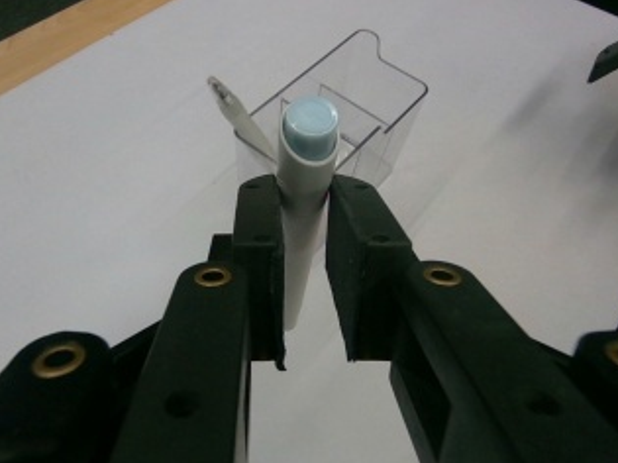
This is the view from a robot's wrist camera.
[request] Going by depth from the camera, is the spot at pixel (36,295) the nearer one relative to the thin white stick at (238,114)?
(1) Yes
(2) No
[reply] (2)
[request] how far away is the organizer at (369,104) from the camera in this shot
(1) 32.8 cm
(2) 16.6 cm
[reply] (1)
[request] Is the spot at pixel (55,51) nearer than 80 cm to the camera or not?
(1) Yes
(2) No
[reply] (1)
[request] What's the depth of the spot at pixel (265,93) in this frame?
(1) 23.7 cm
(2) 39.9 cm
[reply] (2)
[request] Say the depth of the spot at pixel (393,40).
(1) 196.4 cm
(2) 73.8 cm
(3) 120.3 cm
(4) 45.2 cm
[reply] (4)
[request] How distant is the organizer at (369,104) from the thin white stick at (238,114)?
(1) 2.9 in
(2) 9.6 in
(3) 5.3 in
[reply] (3)
